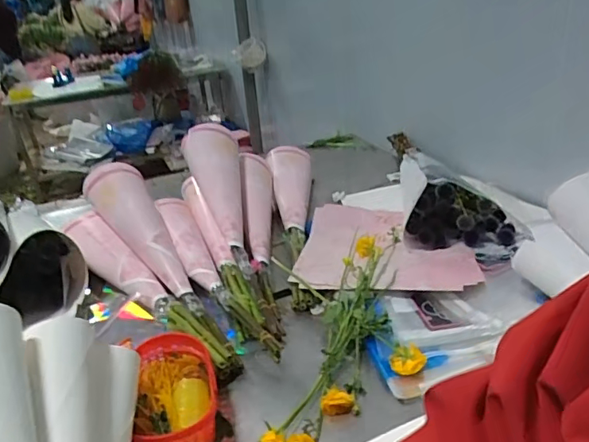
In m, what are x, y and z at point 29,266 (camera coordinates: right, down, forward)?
(-0.542, 0.093, 1.044)

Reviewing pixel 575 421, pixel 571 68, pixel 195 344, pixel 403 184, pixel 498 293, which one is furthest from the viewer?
pixel 403 184

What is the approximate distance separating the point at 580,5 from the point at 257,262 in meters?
0.845

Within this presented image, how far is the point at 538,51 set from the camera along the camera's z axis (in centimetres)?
110.8

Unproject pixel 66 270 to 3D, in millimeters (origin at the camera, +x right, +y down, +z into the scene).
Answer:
(-486, 106, 1089)

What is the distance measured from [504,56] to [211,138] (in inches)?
27.08

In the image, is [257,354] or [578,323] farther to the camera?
[257,354]

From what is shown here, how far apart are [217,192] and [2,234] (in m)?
0.436

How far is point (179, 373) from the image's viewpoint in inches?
32.37

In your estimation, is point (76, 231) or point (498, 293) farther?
point (76, 231)

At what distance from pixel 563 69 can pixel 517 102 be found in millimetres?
114

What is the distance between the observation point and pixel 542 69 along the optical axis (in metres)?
1.145

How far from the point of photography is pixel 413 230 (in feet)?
3.890

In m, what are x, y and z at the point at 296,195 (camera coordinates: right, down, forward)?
(0.005, -0.075, 1.533)

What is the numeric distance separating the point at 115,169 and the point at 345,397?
2.501 feet

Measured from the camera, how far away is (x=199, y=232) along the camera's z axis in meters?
1.188

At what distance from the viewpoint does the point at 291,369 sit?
2.932 feet

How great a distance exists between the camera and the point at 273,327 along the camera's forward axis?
37.86 inches

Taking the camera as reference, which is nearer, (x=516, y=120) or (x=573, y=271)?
(x=573, y=271)

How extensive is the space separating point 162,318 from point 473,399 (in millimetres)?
772

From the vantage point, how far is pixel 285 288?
114.0cm

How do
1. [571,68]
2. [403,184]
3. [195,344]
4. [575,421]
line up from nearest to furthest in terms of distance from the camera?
[575,421] < [195,344] < [571,68] < [403,184]

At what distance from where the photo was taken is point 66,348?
63.8 centimetres
